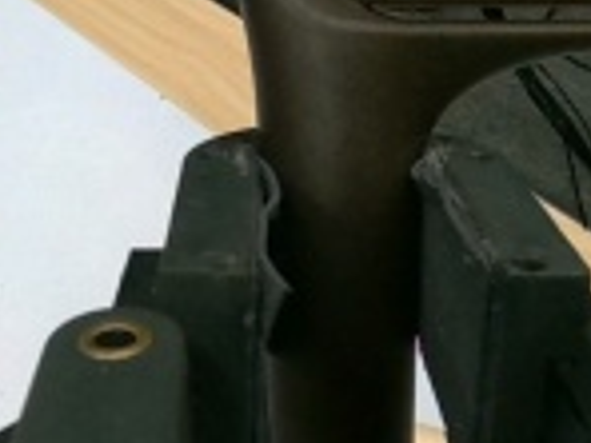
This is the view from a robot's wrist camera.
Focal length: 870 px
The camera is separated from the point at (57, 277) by 350 mm.
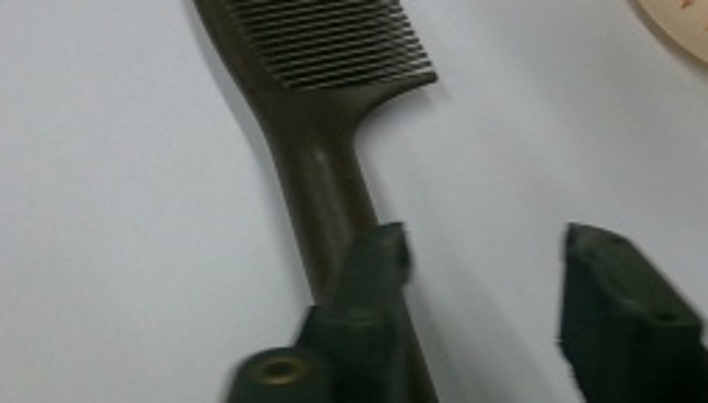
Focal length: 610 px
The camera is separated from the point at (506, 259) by 142 mm.
